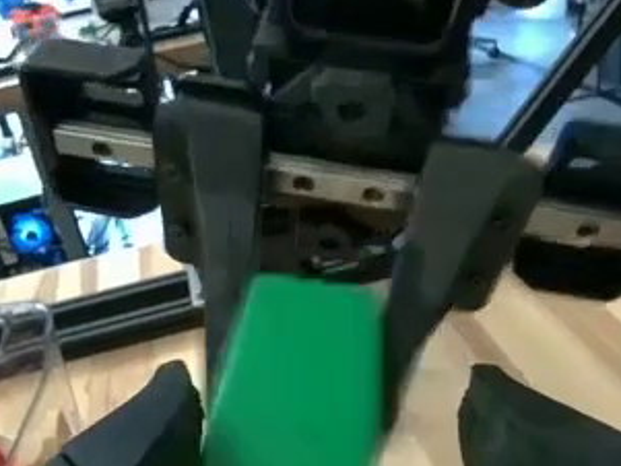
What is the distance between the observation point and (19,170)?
82.19 inches

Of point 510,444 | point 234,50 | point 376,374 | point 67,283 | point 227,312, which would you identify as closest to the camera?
point 510,444

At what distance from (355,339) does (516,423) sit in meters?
0.055

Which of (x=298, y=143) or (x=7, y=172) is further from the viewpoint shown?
(x=7, y=172)

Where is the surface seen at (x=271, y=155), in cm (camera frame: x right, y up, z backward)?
(-1.2, 2.2, -19.5)

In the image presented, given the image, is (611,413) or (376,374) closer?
(376,374)

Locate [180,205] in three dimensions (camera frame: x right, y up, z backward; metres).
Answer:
(-0.038, 0.008, -0.191)

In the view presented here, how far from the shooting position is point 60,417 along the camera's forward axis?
0.446 m

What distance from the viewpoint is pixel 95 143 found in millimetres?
195

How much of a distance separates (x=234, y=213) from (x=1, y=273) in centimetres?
202.2

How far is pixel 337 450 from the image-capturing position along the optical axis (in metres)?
0.109

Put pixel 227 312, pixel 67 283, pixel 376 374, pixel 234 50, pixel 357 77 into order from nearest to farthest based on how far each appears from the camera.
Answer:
pixel 376 374 < pixel 227 312 < pixel 357 77 < pixel 234 50 < pixel 67 283

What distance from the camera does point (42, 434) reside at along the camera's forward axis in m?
0.431

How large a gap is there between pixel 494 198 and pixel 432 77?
42mm

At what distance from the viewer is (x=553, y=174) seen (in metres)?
0.191

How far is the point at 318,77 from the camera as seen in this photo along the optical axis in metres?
0.189

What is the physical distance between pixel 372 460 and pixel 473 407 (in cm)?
2.2

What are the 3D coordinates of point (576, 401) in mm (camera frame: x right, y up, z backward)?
(170, -108, -431)

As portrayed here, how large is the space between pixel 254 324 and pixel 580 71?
50.1 centimetres

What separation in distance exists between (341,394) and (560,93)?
0.504 meters

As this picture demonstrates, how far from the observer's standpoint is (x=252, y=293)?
0.147 meters

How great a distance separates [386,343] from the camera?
149mm

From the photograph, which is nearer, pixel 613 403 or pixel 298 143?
pixel 298 143
